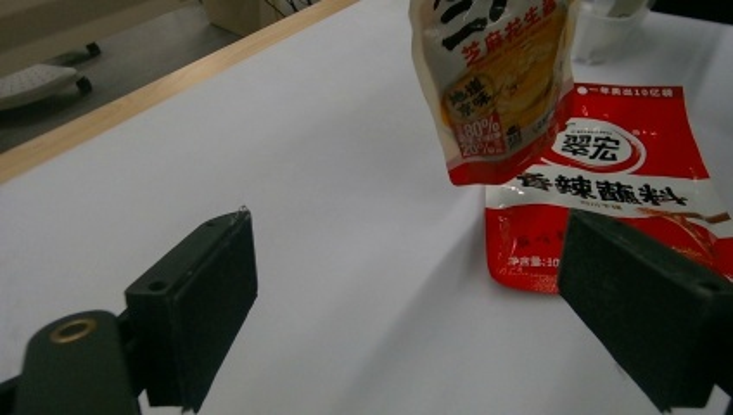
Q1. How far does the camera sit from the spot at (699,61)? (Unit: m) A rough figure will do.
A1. 0.38 m

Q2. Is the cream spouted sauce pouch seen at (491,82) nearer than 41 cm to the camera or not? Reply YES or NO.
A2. YES

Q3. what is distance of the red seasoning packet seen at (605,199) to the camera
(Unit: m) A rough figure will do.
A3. 0.26 m

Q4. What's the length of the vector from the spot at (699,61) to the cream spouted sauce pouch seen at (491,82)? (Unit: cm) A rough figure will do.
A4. 37 cm

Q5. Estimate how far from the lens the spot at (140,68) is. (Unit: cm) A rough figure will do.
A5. 163 cm

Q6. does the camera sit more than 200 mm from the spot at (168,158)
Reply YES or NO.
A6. YES

